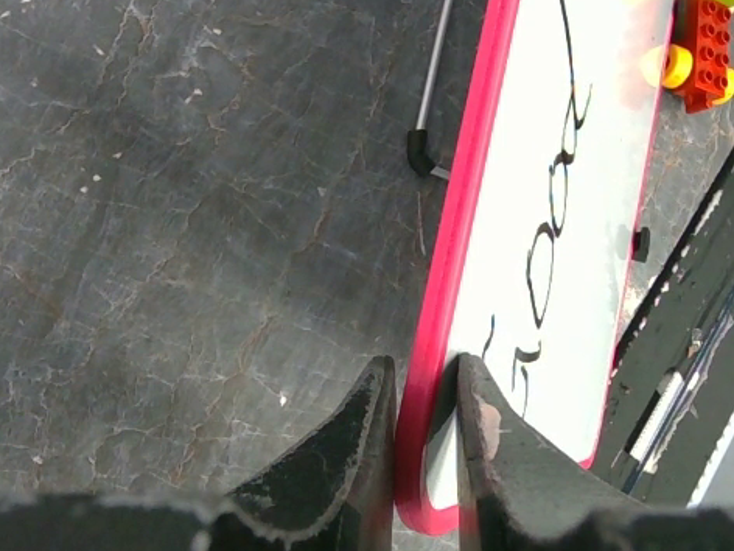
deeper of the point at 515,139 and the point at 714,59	the point at 714,59
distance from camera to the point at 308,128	14 inches
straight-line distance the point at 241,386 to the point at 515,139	8 inches
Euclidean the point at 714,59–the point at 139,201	15 inches
